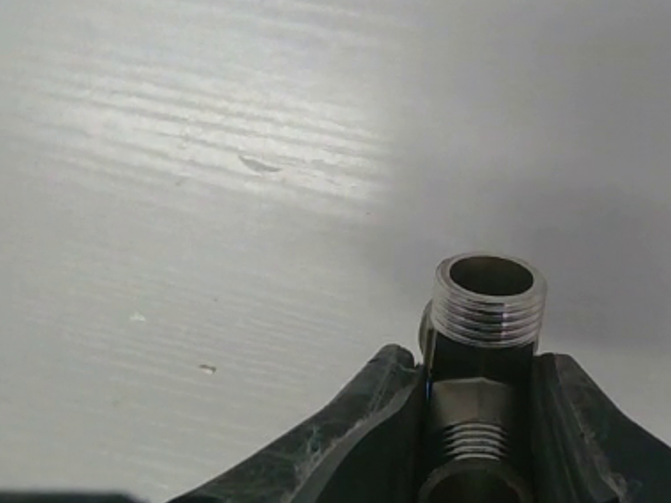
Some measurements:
Q: Where along the depth axis is the point at <218, 363>, counting from the camera, in mm? Return JSON.
A: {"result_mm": 205}
Q: Measure how far the point at <298, 438> and the point at <231, 406> are from each other. Answer in mm. Return JSON.
A: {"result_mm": 117}
Q: Can you tell how far the point at <367, 188> is from the camera, in mm? Return JSON.
A: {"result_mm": 180}
Q: If I'm looking through this camera, how far away is the point at <521, 401>, in mm? Return JSON.
A: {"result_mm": 127}
Q: Check which of the point at <478, 2> and the point at <298, 438> is farther from the camera. Return JSON.
A: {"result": "point at <478, 2>"}
Q: What's the distance from my viewpoint to the point at <2, 15>, in mm? Return JSON.
A: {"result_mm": 181}
Q: Tell me the distance from the viewpoint to the point at <231, 406>. Answer in mm. Return JSON.
A: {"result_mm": 210}
